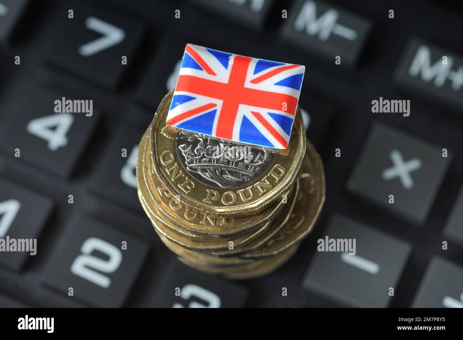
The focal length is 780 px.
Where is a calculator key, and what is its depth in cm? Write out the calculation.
Position in the image: (358, 267)
Endpoints: (308, 270), (406, 259)
Apparent size = √((406 − 308)² + (270 − 259)²) = 99 px
Physical size ≈ 1.9 cm
Distance = focal length × physical size / apparent size = 780 × 1.9 / 99 = 15.0 cm
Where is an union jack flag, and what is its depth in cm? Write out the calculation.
Position in the image: (236, 97)
Endpoints: (175, 87), (296, 106)
Apparent size = √((296 − 175)² + (106 − 87)²) = 122 px
Physical size ≈ 1.8 cm
Distance = focal length × physical size / apparent size = 780 × 1.8 / 122 = 11.5 cm
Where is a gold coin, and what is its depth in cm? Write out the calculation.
Position in the image: (223, 242)
Endpoints: (159, 233), (282, 227)
Apparent size = √((282 − 159)² + (233 − 227)²) = 123 px
Physical size ≈ 2.0 cm
Distance = focal length × physical size / apparent size = 780 × 2.0 / 123 = 12.7 cm
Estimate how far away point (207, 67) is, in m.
0.12
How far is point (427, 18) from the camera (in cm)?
15.9
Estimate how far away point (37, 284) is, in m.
0.15
